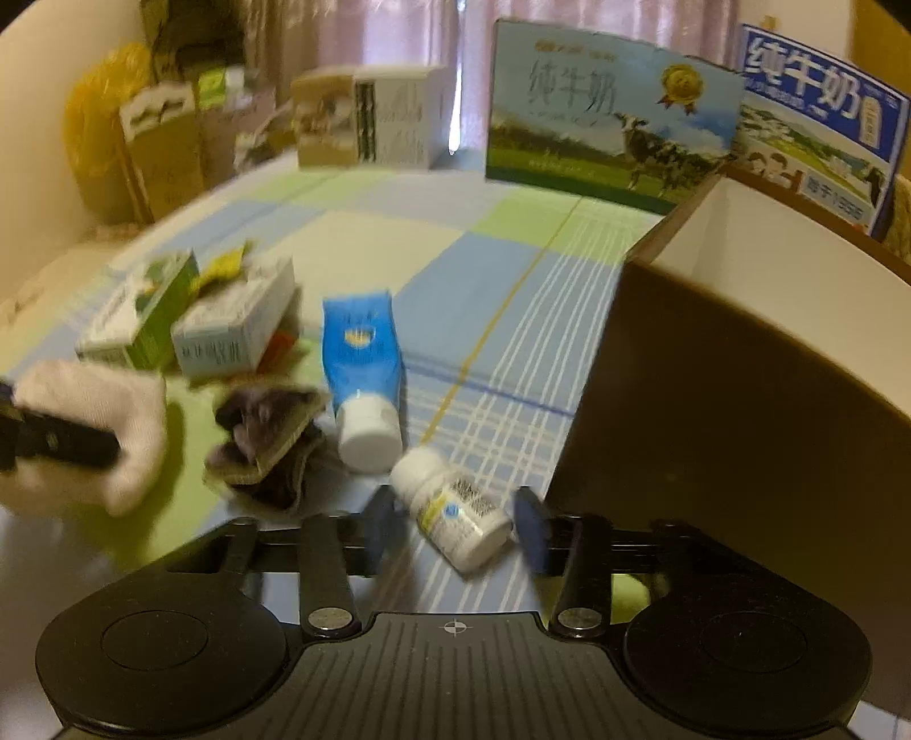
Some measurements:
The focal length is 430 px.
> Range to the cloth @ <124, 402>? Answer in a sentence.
The cloth @ <124, 402> has a depth from the camera of 154 millimetres.
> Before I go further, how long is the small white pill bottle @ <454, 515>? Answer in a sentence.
At its longest, the small white pill bottle @ <454, 515> measures roughly 51 millimetres.
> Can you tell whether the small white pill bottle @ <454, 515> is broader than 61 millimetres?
No
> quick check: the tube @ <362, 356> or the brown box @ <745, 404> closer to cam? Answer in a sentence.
Out of the tube @ <362, 356> and the brown box @ <745, 404>, closest to the camera is the brown box.
